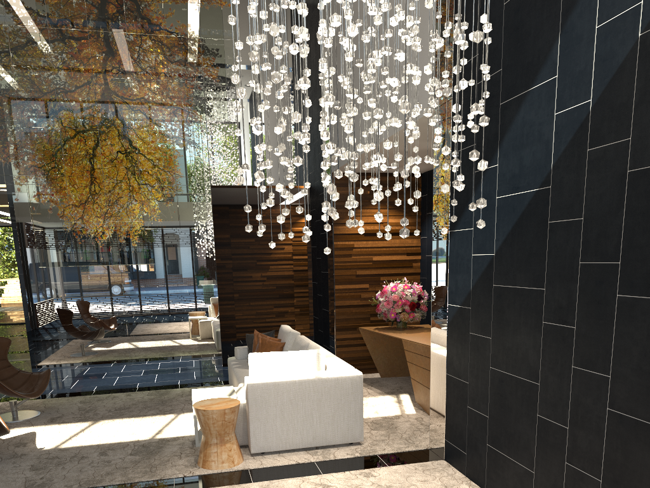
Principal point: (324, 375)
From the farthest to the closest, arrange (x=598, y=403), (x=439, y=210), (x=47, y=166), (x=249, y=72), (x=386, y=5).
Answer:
(x=249, y=72) → (x=47, y=166) → (x=439, y=210) → (x=598, y=403) → (x=386, y=5)

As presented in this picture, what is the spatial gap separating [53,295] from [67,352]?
865 mm

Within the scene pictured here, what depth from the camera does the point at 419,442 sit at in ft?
16.5

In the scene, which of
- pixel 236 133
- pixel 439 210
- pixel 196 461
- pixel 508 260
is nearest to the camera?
pixel 236 133

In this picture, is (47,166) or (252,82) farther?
(47,166)

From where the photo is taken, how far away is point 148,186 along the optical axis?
7233mm

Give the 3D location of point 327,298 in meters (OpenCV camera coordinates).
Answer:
(0.04, -1.12, 8.03)

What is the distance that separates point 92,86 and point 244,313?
5473 millimetres

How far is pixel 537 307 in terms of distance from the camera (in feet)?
10.5

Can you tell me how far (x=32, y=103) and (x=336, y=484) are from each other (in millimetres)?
6137

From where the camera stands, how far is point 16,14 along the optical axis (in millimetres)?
6517

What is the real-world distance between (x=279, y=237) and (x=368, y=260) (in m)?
4.74

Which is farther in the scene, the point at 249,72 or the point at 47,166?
the point at 249,72

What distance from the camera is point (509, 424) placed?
3.59 m

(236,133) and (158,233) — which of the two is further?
(158,233)

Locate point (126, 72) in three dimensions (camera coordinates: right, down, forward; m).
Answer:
(-2.50, -3.83, 6.91)

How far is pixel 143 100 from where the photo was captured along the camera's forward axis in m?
7.02

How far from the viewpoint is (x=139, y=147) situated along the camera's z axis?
280 inches

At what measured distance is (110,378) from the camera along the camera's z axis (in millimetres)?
8225

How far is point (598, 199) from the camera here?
2675 millimetres

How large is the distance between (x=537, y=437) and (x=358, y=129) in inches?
168

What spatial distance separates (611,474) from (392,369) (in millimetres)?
5058

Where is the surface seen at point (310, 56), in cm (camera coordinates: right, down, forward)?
(-21, -463, 794)
